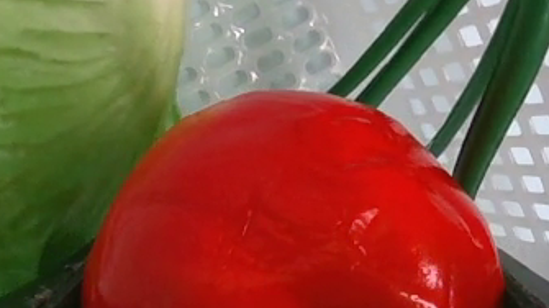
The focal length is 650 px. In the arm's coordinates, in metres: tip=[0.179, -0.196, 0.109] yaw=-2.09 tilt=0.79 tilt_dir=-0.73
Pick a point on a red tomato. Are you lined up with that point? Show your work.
Red tomato: pixel (295, 285)
Spot straight below the gripper: (287, 237)
Gap right in the picture ≈ -0.010 m
Gap up in the picture ≈ 0.007 m (measured in the arm's xy plane; from this camera angle, the point appears below the landing spot)
Picture right, in the arm's axes = (cos(yaw), sin(yaw)) = (cos(-2.09), sin(-2.09)) = (-0.496, -0.868)
Picture up, in the arm's axes = (-sin(yaw), cos(yaw)) = (0.868, -0.496)
Move = gap right × picture right + gap up × picture up = -0.010 × (-0.496, -0.868) + 0.007 × (0.868, -0.496) = (0.011, 0.005) m
Goal = tip + move = (0.179, -0.196) + (0.011, 0.005) = (0.190, -0.191) m
Length of the move = √(0.011² + 0.005²) = 0.012 m
Lined up (within 0.02 m)? 0.012 < 0.02, so yes
